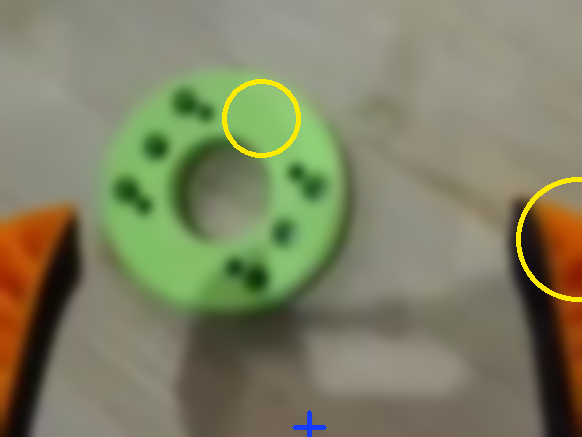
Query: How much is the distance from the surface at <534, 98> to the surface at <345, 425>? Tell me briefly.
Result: Around 138 millimeters, point to point.
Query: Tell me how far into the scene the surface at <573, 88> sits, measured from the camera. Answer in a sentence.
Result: I'd say 342 millimeters.
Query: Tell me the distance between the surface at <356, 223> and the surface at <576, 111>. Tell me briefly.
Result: Somewhere around 89 millimeters.
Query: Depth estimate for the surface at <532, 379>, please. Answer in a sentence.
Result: It's 333 millimeters away.
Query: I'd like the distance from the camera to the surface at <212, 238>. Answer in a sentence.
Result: It's 348 millimeters away.
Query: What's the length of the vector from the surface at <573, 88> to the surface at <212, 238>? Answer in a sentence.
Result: It comes to 143 millimeters.
